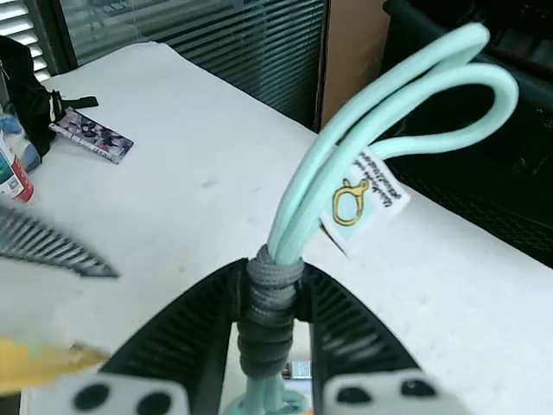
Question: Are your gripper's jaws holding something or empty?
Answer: They are closed around the grey wrapped section of a corded item.

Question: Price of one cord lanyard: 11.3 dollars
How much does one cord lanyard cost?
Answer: One cord lanyard costs 11.3 dollars.

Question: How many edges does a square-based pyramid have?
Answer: A square-based pyramid has eight edges.

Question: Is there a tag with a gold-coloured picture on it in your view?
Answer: Yes, a white tag with a gold-coloured picture is in view.

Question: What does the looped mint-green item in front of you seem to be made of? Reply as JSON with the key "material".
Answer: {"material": "cord or rope"}

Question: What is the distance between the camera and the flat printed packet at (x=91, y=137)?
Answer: About 54.8 cm

